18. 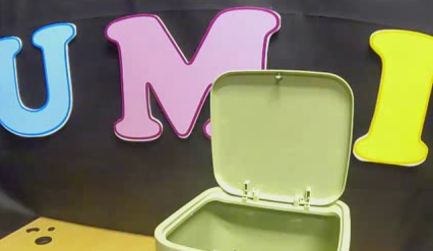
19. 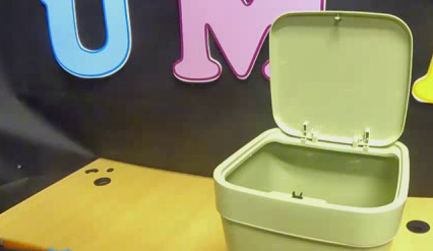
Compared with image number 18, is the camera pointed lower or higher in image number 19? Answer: lower
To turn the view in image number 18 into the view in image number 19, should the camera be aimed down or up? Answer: down
